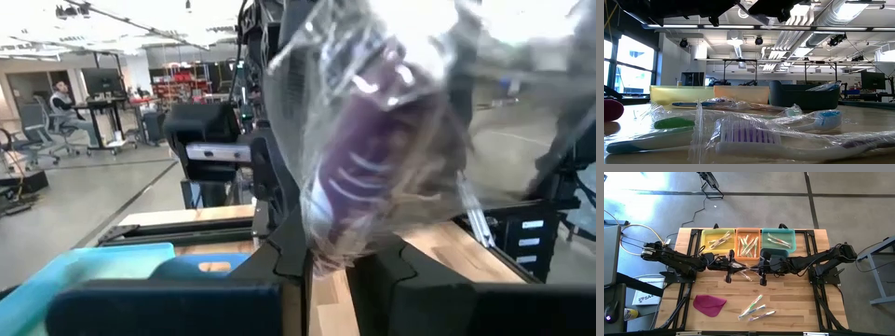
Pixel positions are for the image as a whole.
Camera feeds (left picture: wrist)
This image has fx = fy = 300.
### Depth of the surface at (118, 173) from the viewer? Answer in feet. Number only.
13.9

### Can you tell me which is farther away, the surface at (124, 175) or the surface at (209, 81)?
surface at (209, 81)

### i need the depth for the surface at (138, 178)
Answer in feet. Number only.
12.9

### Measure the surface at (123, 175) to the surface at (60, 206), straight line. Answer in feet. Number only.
3.0

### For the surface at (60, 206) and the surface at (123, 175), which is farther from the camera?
surface at (123, 175)

